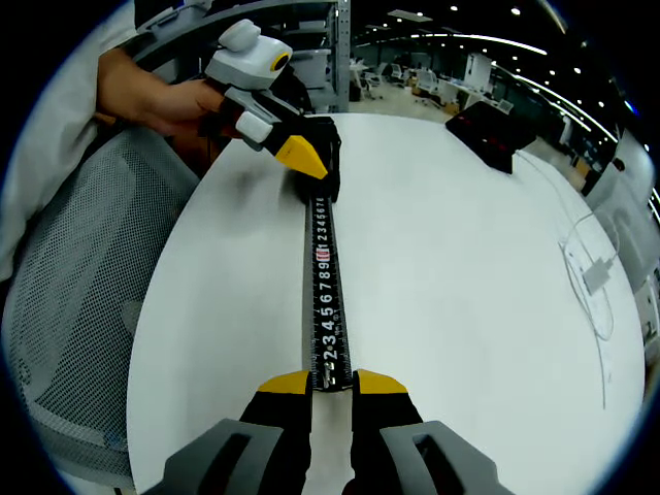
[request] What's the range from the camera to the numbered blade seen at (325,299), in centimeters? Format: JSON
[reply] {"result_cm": 14.3}
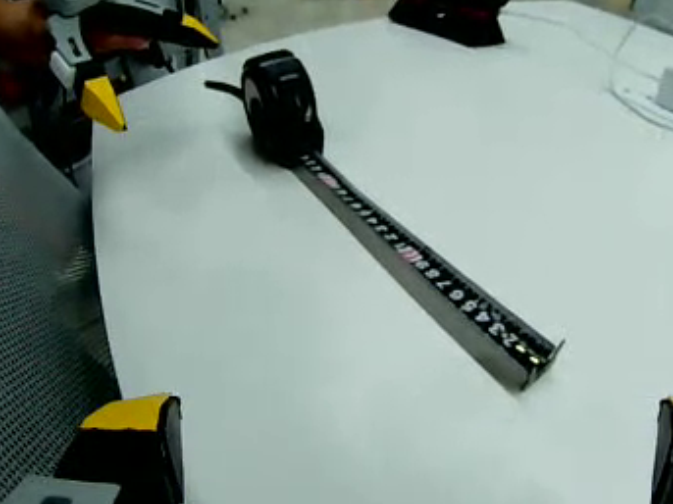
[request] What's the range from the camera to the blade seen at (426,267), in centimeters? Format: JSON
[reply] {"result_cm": 23.1}
